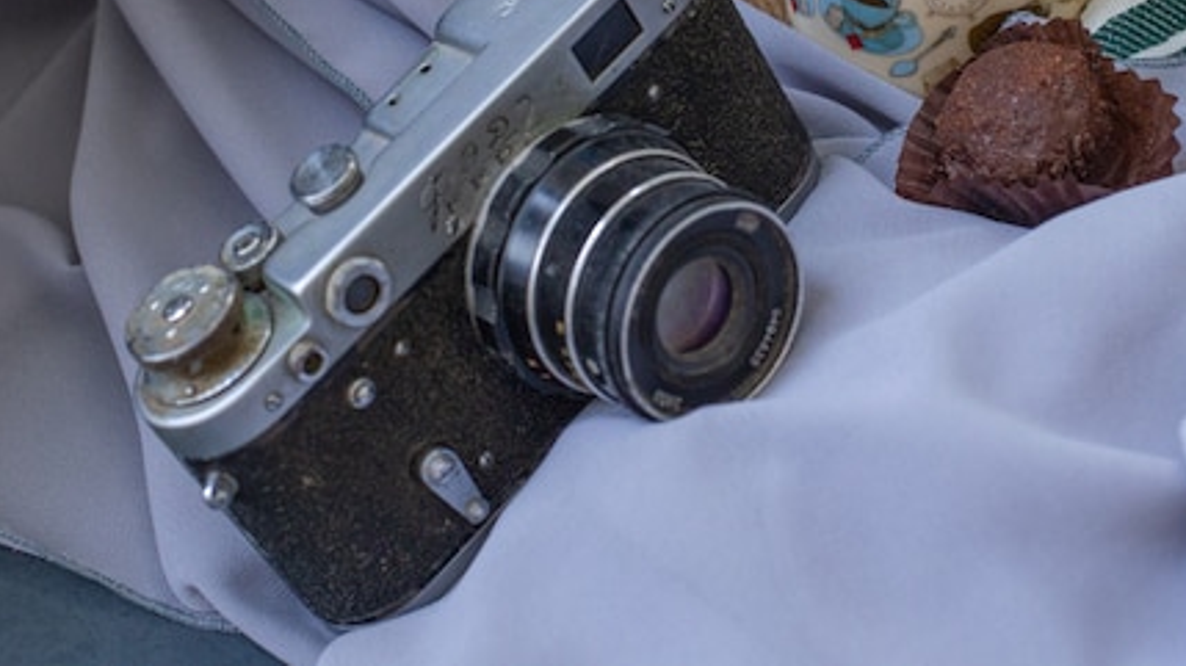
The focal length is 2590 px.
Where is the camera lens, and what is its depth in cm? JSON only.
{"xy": [631, 272], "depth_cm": 46.1}
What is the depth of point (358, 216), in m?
0.452
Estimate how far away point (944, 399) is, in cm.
46.5
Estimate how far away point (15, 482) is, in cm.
51.7
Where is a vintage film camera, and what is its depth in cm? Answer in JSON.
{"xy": [487, 266], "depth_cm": 46.9}
